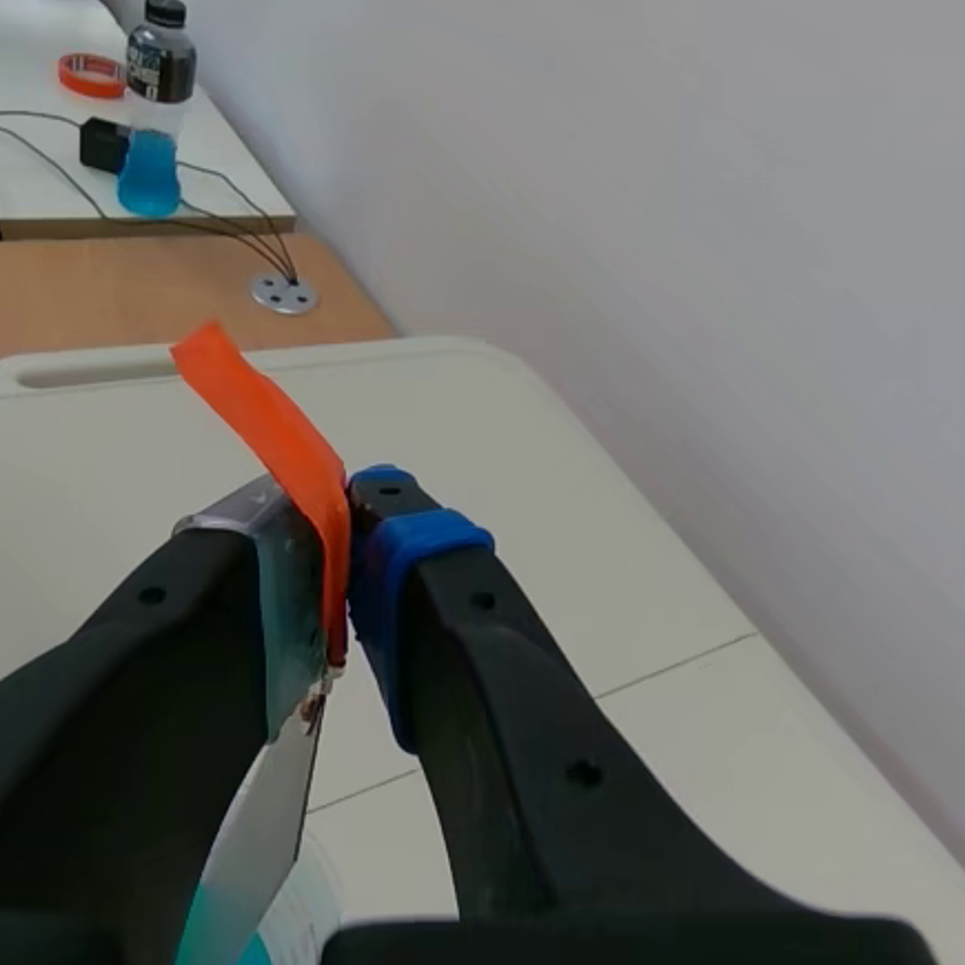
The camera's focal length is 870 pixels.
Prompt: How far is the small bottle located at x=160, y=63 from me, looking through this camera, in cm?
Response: The depth is 84.9 centimetres.

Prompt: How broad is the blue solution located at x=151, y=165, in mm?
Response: Roughly 59 millimetres.

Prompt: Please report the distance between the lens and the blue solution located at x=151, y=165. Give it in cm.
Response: Depth: 94.3 centimetres.

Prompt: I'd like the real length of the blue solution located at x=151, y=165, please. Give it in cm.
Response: close to 9.1 centimetres

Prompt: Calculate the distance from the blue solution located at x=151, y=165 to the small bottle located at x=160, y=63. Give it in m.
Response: Just about 0.121 metres.

